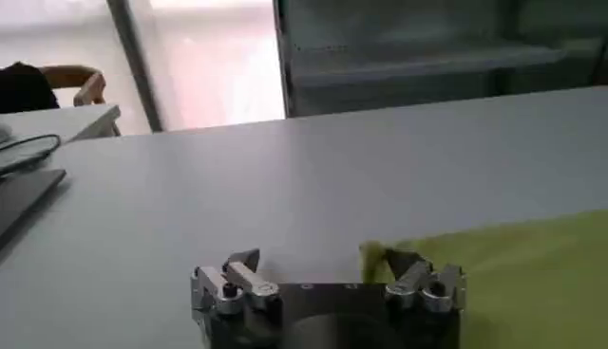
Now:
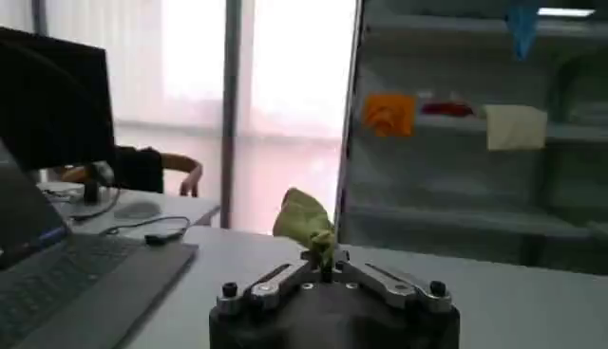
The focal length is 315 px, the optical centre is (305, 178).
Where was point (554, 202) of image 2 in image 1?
[522, 29]
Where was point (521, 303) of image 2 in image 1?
[556, 136]
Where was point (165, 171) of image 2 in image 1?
[59, 91]
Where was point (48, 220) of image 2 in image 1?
out of view
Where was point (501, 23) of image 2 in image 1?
out of view
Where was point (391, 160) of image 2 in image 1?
[337, 14]
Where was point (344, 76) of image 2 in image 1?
out of view
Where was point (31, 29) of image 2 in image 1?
out of view
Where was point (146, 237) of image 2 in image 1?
out of view
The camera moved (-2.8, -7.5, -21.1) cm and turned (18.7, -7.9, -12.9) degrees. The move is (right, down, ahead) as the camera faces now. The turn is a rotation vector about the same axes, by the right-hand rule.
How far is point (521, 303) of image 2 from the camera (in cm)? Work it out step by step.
Match in image 1: (556, 136)
Lens distortion: small
Corrected for the turn = (556, 136) rotated by (-18.7, 7.9, 12.9) degrees = (641, 315)
Shift in x = 641 - 521 = 120 px
Pixels from centre = 641 - 305 = 336 px
Depth = (focal length * move right - pixels from centre * move ahead) / shift = (315 * (-2.8) - 336 * (-21.1)) / 120 = (-882 - (-7089.6)) / 120 = 6207.6 / 120 = 51.7 cm
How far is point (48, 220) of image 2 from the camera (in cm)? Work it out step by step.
Match in image 1: out of view, so can't triangulate
Depth ~ 57.9 cm
